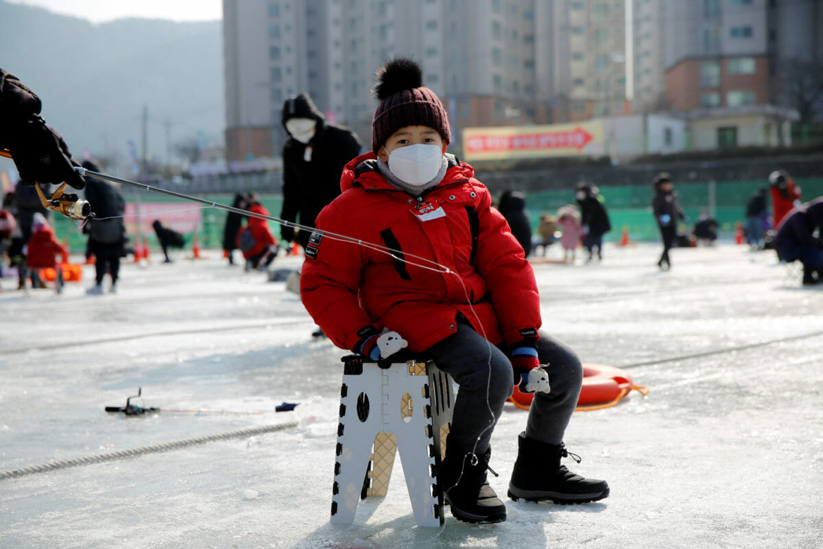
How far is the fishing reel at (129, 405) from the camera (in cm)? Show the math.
Edge pixels: (104, 410), (141, 389)
Physical span ≈ 20.1 cm
Apparent span = √((141 − 104)² + (410 − 389)²) = 43 px
Focal length ≈ 890 px
Distance = focal length × physical span / apparent span = 890 × 20.1 / 43 = 416.0 cm
